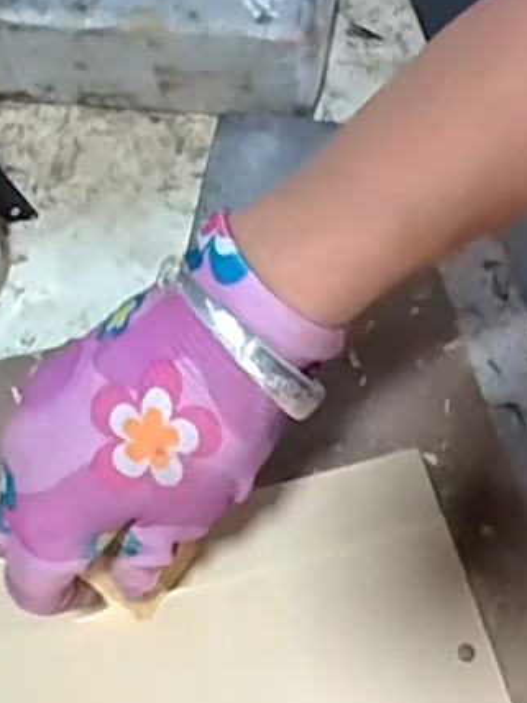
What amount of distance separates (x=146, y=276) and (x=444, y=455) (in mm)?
185

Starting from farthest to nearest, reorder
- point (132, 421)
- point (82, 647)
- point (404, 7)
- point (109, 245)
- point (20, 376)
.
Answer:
point (404, 7), point (109, 245), point (20, 376), point (82, 647), point (132, 421)

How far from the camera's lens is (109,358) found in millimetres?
283

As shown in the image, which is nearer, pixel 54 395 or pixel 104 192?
pixel 54 395

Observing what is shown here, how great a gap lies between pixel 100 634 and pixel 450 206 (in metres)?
0.203

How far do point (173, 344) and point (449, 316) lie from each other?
235 mm

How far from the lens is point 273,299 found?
0.267 meters

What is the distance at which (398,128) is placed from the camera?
0.279 m

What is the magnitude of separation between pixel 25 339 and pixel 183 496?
0.799 feet

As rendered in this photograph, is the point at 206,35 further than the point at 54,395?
Yes

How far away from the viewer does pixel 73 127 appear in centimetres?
56.9

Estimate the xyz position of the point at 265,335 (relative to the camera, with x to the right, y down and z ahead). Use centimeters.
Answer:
(0.0, -0.4, 27.0)

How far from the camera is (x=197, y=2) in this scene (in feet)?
1.693

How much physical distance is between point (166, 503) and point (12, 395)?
0.674 feet

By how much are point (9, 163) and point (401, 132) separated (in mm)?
343

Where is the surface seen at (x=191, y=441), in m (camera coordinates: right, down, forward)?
(-0.021, 0.026, 0.275)

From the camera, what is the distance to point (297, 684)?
1.124 ft

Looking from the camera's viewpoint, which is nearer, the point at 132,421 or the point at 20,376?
the point at 132,421

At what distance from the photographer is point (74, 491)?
0.280 m

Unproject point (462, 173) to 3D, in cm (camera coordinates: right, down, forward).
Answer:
(5.5, -4.9, 27.0)

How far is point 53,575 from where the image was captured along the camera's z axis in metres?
0.294

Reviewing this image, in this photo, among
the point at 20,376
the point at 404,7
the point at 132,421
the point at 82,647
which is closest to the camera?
the point at 132,421

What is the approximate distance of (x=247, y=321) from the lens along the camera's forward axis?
270 mm
